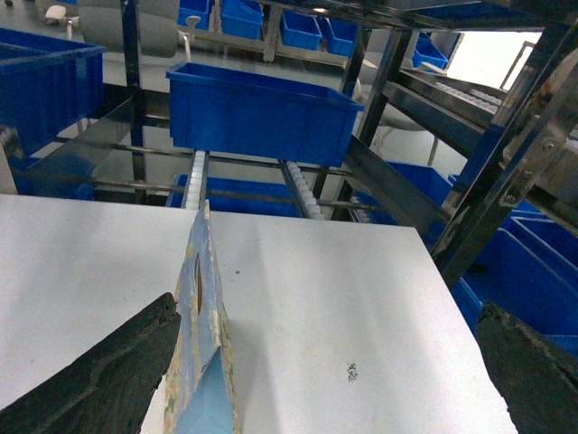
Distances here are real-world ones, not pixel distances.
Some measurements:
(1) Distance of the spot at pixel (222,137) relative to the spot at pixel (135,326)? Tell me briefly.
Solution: Somewhere around 852 mm.
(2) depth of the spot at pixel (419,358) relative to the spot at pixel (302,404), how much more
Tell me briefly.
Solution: Just about 67 mm.
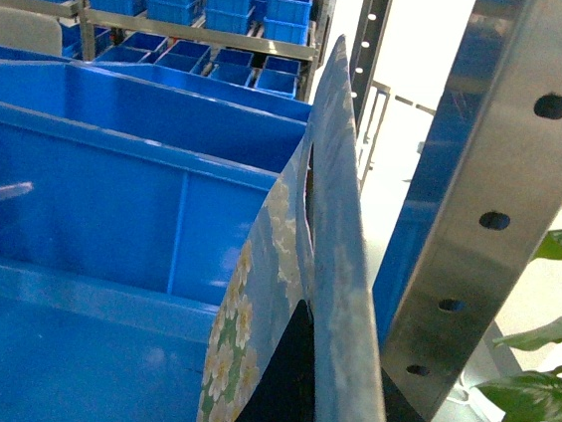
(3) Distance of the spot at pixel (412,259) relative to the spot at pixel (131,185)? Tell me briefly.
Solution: Somewhere around 251 mm.
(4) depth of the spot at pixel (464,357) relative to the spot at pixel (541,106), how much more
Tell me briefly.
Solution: Just about 63 mm.
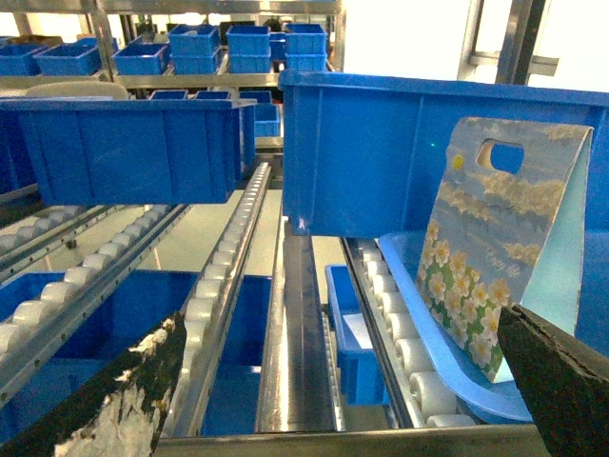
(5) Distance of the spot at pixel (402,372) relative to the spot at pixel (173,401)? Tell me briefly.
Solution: Somewhere around 149 mm.
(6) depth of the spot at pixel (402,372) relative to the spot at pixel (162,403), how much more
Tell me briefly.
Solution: Just about 168 mm.
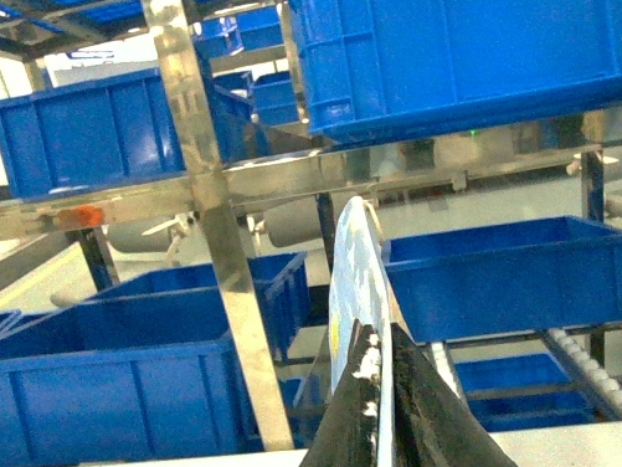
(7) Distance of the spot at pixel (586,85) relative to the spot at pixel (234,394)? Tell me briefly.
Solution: Somewhere around 561 mm.
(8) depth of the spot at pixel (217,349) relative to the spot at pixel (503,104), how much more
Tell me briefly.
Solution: Just about 209 mm.
